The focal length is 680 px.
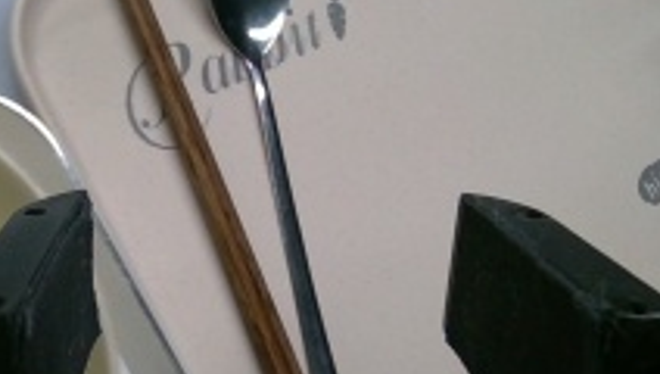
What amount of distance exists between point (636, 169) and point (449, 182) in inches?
4.82

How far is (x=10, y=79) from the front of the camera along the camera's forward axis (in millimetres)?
189

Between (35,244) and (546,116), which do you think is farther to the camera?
(546,116)

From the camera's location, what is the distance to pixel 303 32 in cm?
25.3

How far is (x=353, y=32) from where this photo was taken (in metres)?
0.268

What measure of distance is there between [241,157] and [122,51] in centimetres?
5.2

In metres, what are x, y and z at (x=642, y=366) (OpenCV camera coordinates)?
(0.033, 0.019, 0.078)

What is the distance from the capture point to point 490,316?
0.325ft

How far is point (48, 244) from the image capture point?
0.269 feet

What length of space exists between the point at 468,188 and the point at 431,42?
62 millimetres

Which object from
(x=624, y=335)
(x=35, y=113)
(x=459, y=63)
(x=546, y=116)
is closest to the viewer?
(x=624, y=335)

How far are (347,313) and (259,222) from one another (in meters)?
0.046

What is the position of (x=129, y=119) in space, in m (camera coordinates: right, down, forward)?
(-0.063, -0.021, 0.205)

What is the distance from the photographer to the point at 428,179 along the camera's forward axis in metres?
0.275

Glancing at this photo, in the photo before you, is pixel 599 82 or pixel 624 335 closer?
pixel 624 335

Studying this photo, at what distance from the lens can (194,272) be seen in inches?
8.19

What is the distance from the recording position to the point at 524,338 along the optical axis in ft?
0.297

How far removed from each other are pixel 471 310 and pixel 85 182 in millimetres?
130

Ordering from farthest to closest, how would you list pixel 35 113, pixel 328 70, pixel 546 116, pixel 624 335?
pixel 546 116, pixel 328 70, pixel 35 113, pixel 624 335

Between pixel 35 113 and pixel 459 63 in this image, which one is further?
pixel 459 63

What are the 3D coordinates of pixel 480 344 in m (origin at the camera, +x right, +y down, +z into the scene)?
(0.021, 0.023, 0.101)

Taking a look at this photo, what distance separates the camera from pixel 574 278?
8.4 cm

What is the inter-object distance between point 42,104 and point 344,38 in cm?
12.2
